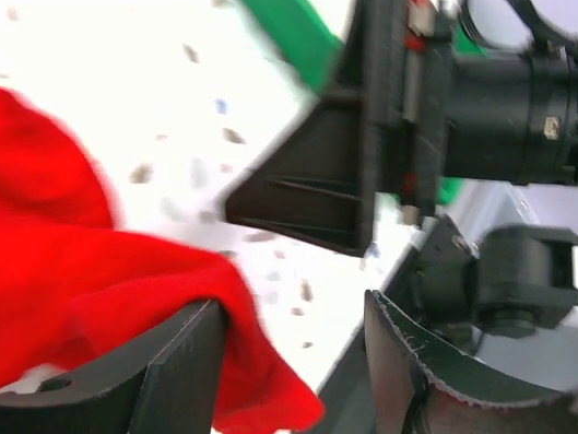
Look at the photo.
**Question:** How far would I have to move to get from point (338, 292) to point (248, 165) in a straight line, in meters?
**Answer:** 0.13 meters

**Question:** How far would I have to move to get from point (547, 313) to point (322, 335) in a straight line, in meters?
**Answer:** 0.18 meters

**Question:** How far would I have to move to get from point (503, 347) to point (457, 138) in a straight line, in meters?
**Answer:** 0.43 meters

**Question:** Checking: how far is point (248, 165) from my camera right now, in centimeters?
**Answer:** 35 centimeters

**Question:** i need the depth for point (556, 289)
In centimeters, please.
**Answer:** 30 centimeters

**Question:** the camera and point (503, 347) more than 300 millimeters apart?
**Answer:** yes

